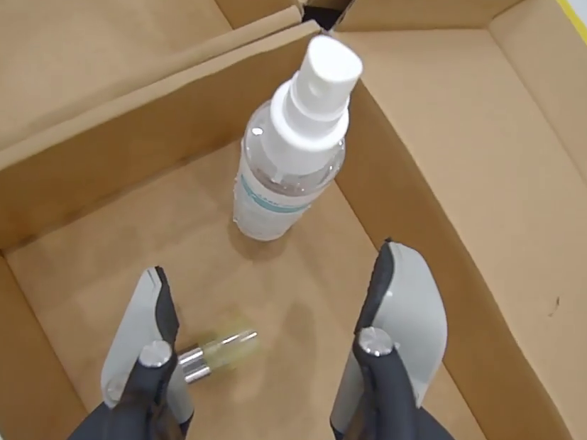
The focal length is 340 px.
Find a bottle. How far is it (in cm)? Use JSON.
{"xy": [294, 145], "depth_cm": 10.8}
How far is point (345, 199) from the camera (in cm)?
23.1
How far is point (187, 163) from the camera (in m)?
0.217
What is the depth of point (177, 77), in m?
0.155
